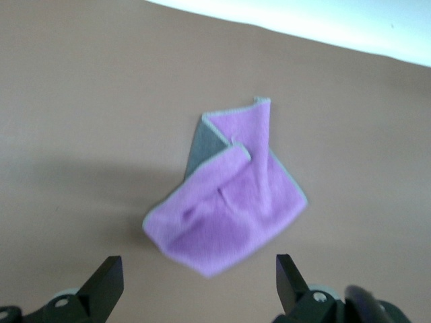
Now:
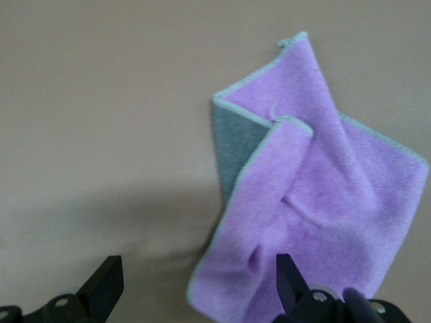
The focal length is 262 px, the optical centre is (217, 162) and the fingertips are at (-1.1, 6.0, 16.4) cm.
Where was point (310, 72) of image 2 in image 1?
[262, 124]
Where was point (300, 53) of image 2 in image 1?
[261, 111]
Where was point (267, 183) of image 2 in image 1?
[212, 176]
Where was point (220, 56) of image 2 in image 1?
[217, 91]
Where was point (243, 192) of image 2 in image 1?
[197, 177]
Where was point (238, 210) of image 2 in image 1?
[190, 186]
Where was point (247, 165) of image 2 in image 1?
[205, 162]
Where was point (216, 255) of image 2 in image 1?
[167, 205]
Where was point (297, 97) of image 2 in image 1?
[251, 135]
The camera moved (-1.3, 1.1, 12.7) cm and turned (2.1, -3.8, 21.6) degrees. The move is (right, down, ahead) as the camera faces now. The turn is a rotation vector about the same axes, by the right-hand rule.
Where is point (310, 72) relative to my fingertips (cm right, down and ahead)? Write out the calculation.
In image 1: (262, 124)
Lens distortion: small
Without the rotation = (262, 124) rotated by (-2.1, 3.8, -21.6) degrees = (264, 116)
Parallax in x = 264 - 310 = -46 px
Pixels from centre = 264 - 217 = 47 px
Depth = (focal length · move right - pixels from centre · move ahead) / parallax = (262 · (-1.3) - 47 · 12.7) / (-46) = (-340.6 - 596.9) / (-46) = -937.5 / (-46) = 20.4 cm
Right of the camera = (x - centre x) · depth / focal length = (310 - 217) · 20.4 / 262 = 7.2 cm
Down from the camera = (y - centre y) · depth / focal length = (72 - 162) · 20.4 / 262 = -7.0 cm
From the fingertips = (right, down, depth) - fingertips = (7.2, -7.0, 20.4) - (-1.1, 6.0, 16.4) = (8.3, -13.0, 4.0) cm
Between the fingers? no
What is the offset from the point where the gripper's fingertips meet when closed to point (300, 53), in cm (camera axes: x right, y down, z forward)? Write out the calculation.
In image 1: (261, 111)
Lens distortion: small
Without the rotation = (261, 111) rotated by (-2.1, 3.8, -21.6) degrees = (258, 104)
Parallax in y = 104 - 53 = 51 px
Pixels from centre = 104 - 162 = -58 px
Depth = (focal length · move down - pixels from centre · move ahead) / parallax = (262 · 1.1 - (-58) · 12.7) / 51 = (288.2 - (-736.6)) / 51 = 1024.8 / 51 = 20.1 cm
Right of the camera = (x - centre x) · depth / focal length = (300 - 217) · 20.1 / 262 = 6.4 cm
Down from the camera = (y - centre y) · depth / focal length = (53 - 162) · 20.1 / 262 = -8.4 cm
From the fingertips = (right, down, depth) - fingertips = (6.4, -8.4, 20.1) - (-1.1, 6.0, 16.4) = (7.5, -14.4, 3.7) cm
Between the fingers? no
